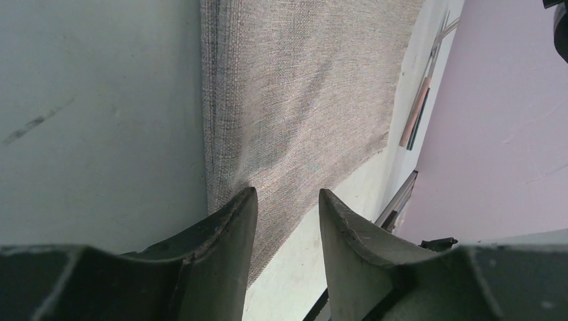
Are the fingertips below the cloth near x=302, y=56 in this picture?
Yes.
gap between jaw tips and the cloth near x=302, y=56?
I estimate 7.5 cm.
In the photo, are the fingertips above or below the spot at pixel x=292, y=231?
The fingertips appear above the spot at pixel x=292, y=231 in the photo.
